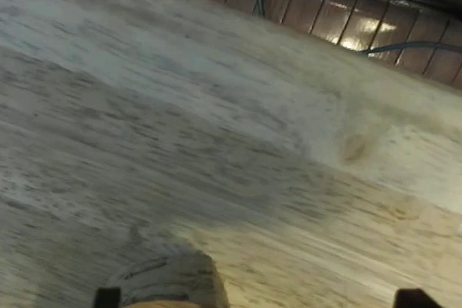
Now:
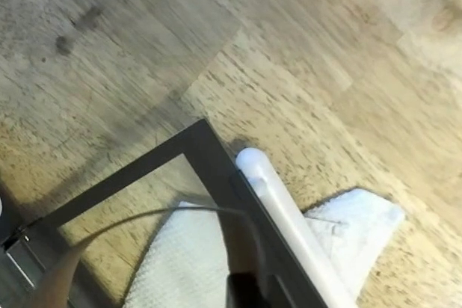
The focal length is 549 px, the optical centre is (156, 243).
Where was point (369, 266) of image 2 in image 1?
out of view
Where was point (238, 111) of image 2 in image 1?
out of view
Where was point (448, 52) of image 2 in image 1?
out of view
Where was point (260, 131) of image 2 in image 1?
out of view
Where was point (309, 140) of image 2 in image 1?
out of view
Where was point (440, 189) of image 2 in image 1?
out of view
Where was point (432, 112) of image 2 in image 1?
out of view
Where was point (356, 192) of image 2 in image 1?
out of view
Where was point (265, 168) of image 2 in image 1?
out of view
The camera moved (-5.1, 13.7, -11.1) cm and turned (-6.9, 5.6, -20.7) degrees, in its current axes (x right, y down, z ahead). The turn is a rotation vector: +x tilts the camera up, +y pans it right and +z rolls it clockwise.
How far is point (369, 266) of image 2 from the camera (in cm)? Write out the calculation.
In image 1: out of view, so can't triangulate
Estimated depth ~ 40.7 cm
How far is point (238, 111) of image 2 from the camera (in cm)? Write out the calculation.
In image 1: out of view, so can't triangulate
Estimated depth ~ 38.9 cm
